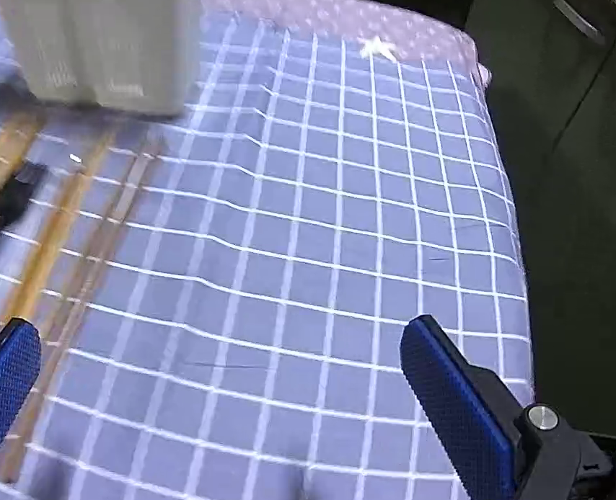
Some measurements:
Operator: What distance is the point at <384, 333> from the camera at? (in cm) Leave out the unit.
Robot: 24.5
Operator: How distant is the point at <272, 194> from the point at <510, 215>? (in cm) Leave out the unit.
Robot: 18.1
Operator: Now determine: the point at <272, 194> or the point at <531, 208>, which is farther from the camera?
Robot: point at <531, 208>
